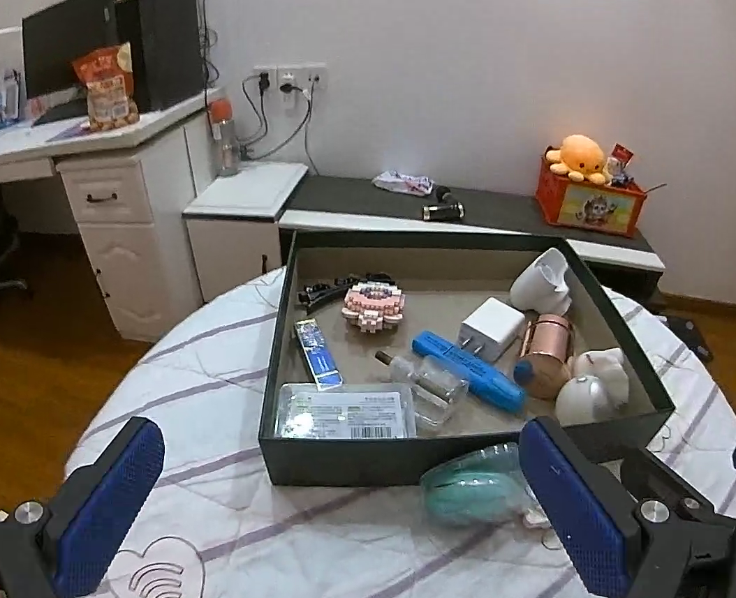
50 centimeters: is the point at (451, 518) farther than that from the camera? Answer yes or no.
No
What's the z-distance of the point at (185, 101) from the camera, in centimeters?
About 113 centimeters
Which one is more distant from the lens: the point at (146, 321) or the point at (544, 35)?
The point at (146, 321)
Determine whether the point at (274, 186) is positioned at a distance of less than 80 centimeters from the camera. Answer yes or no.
No
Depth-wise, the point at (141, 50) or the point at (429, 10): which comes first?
The point at (141, 50)
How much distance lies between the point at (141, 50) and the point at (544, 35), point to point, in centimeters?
About 119 centimeters
